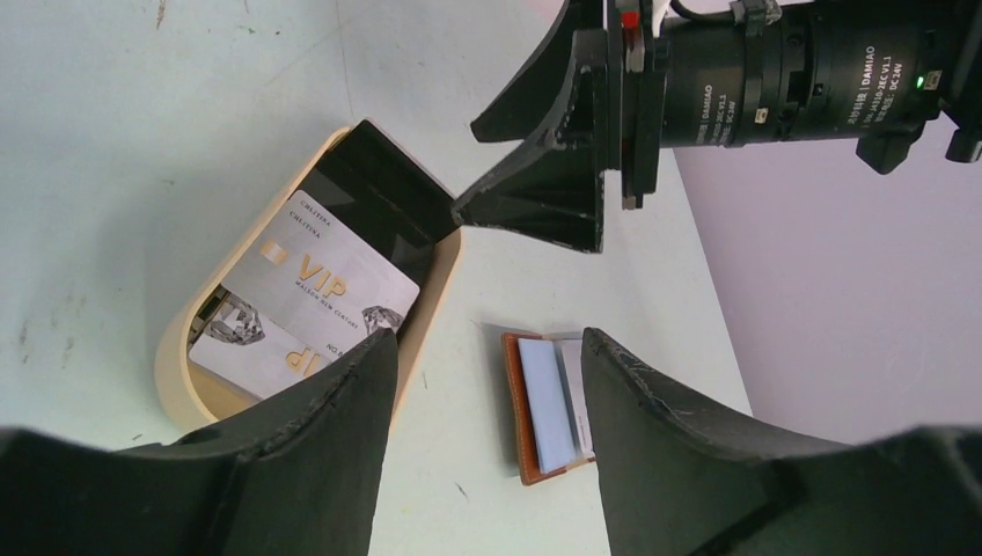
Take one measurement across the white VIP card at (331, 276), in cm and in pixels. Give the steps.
True span ~ 6.2 cm
Edges: (287, 331), (362, 240)
Span in pixels = sqrt((362 - 287)**2 + (331 - 240)**2) = 118 px
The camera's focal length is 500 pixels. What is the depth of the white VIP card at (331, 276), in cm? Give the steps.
Depth = focal length * true span / span in pixels = 500 * 6.2 / 118 = 26.3 cm
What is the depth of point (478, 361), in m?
0.35
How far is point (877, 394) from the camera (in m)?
0.70
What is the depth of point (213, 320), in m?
0.21
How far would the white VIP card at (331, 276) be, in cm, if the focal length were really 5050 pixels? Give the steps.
Depth = focal length * true span / span in pixels = 5050 * 6.2 / 118 = 265.3 cm
